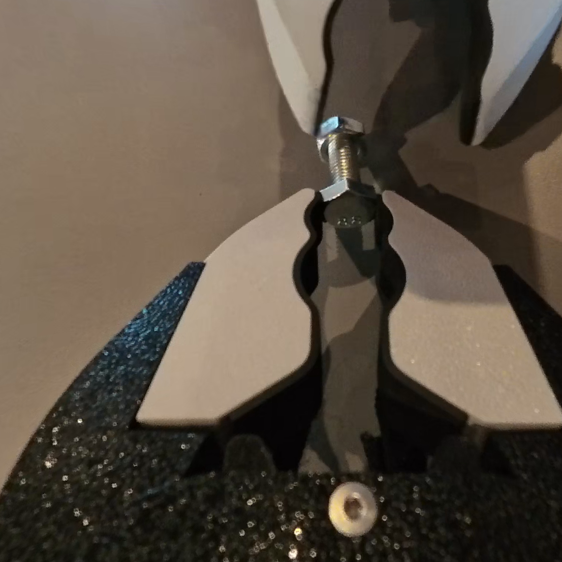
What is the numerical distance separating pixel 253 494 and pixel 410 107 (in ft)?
0.454

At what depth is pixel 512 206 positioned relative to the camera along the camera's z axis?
0.126 m

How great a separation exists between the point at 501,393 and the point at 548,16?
0.100m

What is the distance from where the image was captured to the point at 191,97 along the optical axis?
18.4 centimetres

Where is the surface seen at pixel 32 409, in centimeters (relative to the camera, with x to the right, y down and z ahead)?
(-9.3, 4.6, 18.7)

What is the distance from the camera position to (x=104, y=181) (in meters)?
0.195

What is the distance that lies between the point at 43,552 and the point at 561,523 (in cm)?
6.2

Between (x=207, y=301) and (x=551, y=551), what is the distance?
0.068 metres

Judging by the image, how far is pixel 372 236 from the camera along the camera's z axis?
0.143 meters

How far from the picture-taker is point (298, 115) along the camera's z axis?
0.125 metres

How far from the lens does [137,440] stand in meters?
0.069

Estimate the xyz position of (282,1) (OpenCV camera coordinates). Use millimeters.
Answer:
(1, -75, 101)

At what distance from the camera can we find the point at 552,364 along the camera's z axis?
6.8 cm

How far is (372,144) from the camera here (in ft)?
0.486

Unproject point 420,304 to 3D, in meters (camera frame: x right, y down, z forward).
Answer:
(0.029, 0.004, 0.082)

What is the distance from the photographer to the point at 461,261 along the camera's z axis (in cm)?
9.1
